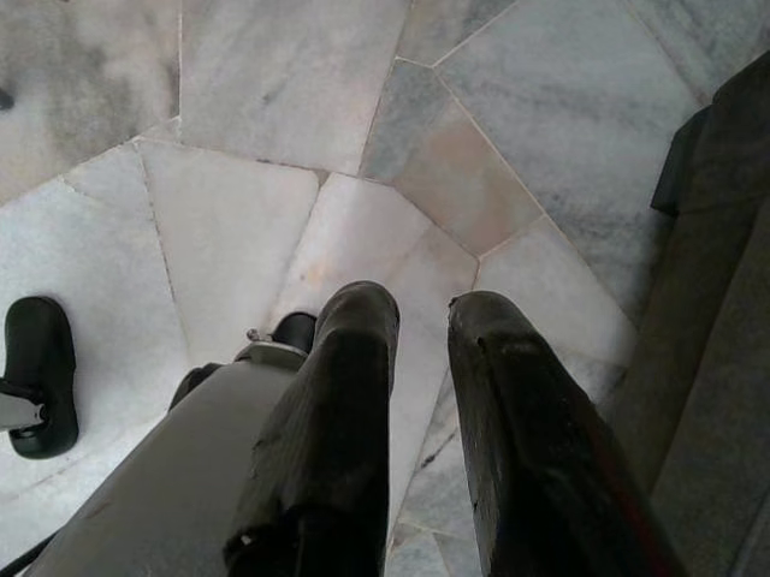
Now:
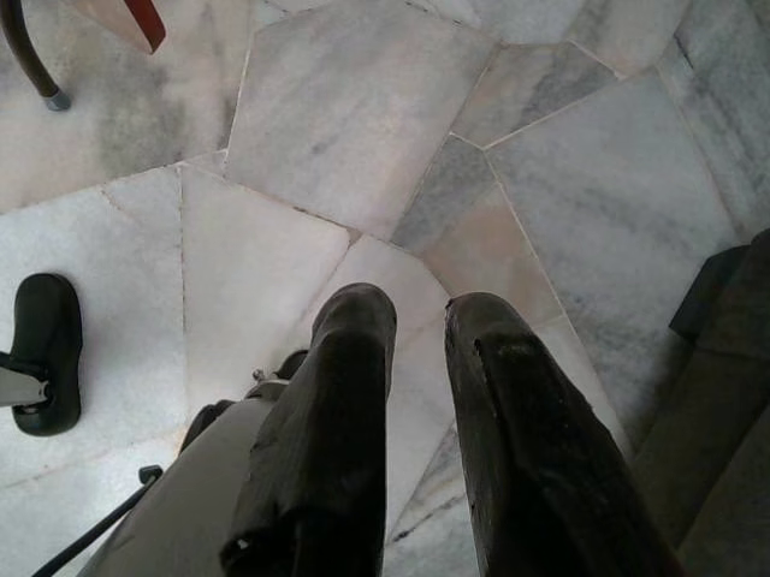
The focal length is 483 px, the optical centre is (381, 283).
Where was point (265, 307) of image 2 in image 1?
[249, 263]
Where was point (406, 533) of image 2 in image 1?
[432, 457]
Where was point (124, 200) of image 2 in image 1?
[88, 184]
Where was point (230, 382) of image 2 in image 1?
[227, 347]
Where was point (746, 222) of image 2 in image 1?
[706, 90]
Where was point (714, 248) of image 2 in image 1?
[679, 121]
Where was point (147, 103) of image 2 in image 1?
[91, 86]
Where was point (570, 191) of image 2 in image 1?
[526, 92]
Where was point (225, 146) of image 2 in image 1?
[177, 113]
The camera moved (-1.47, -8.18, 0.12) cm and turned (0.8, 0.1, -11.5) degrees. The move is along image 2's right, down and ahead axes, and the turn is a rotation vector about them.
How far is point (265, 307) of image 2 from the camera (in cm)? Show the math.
Same point in image 1: (249, 263)
Lens distortion: small
Without the rotation = (249, 263) rotated by (-0.8, -0.1, 11.5) degrees = (254, 244)
Disparity in y = 244 - 307 = -63 px
Pixels from centre = 244 - 283 = -39 px
Depth = (focal length * move down - pixels from centre * move ahead) / disparity = (483 * (-8.18) - (-39) * 0.12) / (-63) = (-3950.94 - (-4.68)) / (-63) = -3946.26 / (-63) = 62.6 cm
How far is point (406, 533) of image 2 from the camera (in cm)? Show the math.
Same point in image 1: (432, 457)
Lens distortion: small
Without the rotation = (432, 457) rotated by (-0.8, -0.1, 11.5) degrees = (395, 471)
Disparity in y = 471 - 533 = -62 px
Pixels from centre = 471 - 283 = 188 px
Depth = (focal length * move down - pixels from centre * move ahead) / disparity = (483 * (-8.18) - 188 * 0.12) / (-62) = (-3950.94 - 22.56) / (-62) = -3973.5 / (-62) = 64.1 cm
